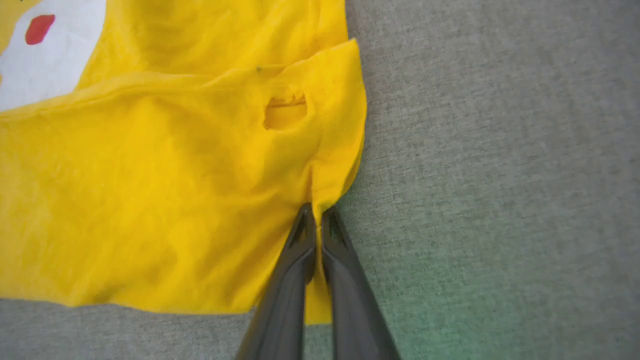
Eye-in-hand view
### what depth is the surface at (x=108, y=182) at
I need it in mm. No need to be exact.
~101 millimeters.

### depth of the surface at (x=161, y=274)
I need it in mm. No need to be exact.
~90 millimeters.

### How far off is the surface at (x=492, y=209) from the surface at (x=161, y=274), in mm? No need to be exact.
~125 millimeters.

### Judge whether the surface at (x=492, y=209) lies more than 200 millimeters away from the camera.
No.

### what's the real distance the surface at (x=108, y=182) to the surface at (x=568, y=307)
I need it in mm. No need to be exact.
~184 millimeters.

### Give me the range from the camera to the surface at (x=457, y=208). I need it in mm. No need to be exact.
~91 millimeters.

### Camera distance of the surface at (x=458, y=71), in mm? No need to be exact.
~98 millimeters.

